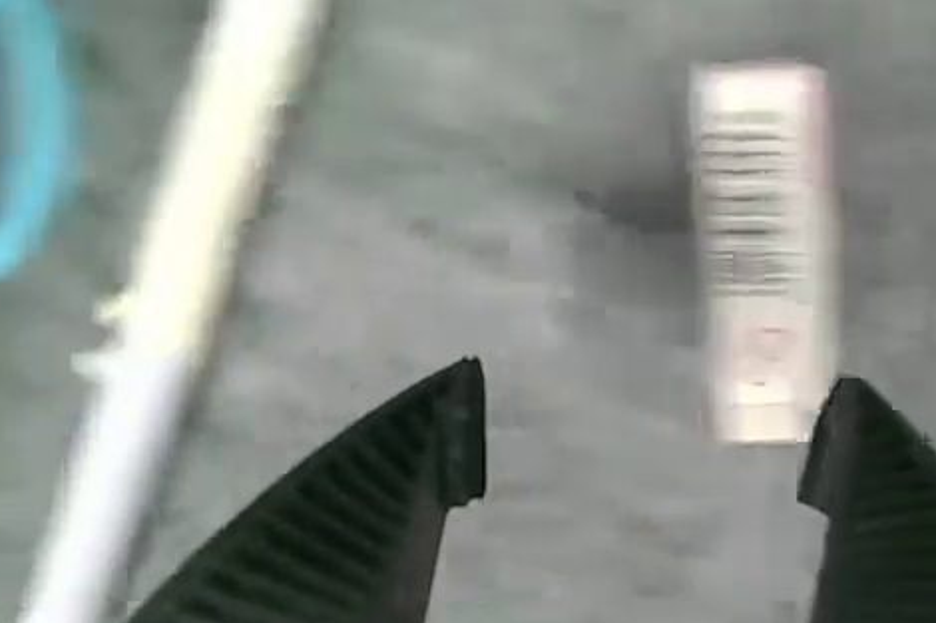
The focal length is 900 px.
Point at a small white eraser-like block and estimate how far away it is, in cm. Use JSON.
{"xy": [759, 239], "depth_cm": 13.2}
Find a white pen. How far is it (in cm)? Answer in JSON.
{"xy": [184, 289], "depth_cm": 14.3}
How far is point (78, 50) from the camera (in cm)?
14.1
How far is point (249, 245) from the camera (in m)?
0.15
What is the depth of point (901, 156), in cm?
14.3
